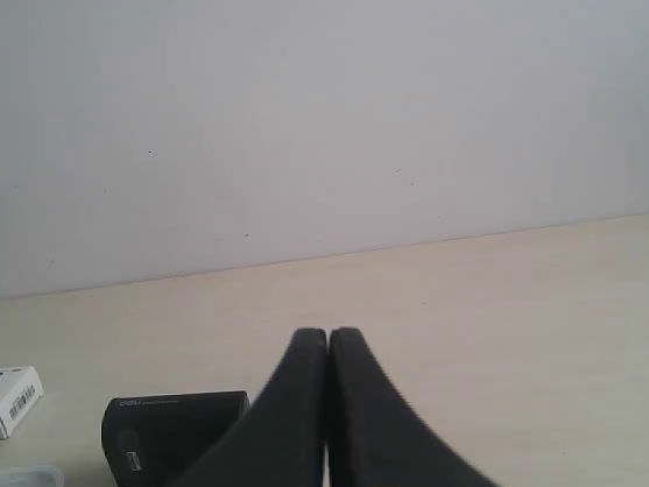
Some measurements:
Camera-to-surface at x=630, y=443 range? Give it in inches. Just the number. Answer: 16.5
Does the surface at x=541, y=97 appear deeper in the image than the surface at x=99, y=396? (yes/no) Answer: Yes.
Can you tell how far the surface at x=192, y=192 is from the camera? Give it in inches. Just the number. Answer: 28.2
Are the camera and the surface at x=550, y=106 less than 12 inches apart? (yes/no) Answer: No.
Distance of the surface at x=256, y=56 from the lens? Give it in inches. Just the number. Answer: 25.0
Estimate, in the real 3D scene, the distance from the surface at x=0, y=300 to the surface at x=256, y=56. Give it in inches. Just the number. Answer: 18.6
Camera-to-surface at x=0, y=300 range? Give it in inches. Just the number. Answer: 30.3
